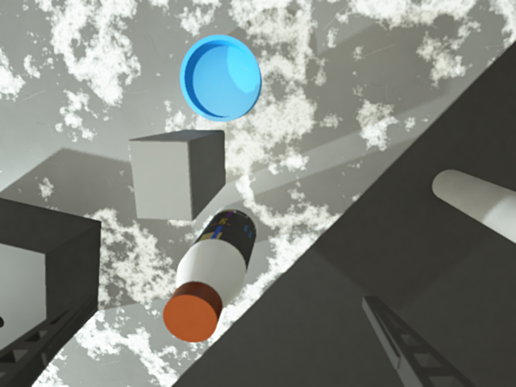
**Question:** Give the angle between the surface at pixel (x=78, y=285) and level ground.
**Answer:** 90 deg.

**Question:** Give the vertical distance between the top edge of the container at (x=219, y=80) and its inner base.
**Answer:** 0.019m.

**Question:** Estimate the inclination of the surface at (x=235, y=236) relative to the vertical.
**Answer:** 0 deg.

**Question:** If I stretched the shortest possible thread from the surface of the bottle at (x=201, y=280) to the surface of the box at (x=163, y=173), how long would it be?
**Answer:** 0.020m.

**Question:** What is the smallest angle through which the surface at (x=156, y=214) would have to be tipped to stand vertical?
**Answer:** 89 deg.

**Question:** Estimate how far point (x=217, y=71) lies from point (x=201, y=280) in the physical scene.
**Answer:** 0.167m.

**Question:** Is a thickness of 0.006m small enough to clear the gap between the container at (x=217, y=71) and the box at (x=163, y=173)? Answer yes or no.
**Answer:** Yes.

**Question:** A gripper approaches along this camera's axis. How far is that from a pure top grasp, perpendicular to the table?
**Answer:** 17 deg.

